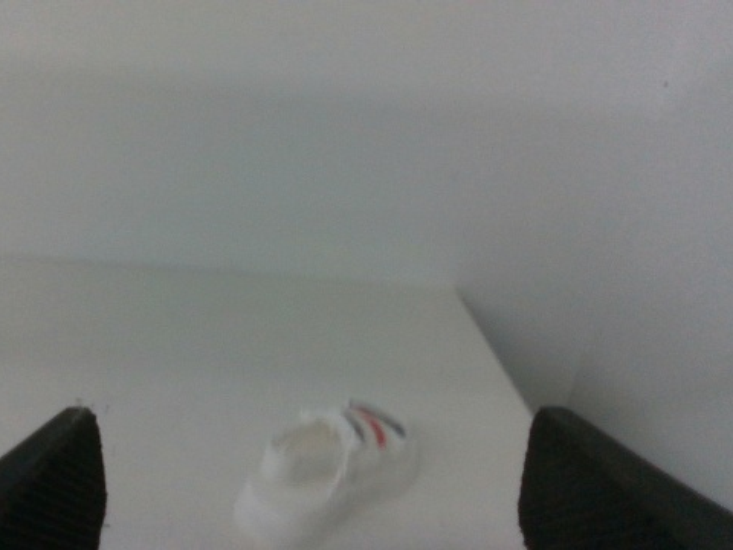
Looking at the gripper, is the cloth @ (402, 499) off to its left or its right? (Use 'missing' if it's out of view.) missing
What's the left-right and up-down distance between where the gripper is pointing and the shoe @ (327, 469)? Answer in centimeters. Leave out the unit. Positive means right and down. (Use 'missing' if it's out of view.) [2.3, 16.6]
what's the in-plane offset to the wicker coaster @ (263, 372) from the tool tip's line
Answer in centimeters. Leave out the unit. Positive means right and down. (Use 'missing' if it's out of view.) missing
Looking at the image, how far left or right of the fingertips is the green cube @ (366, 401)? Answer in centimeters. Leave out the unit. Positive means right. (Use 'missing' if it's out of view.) missing
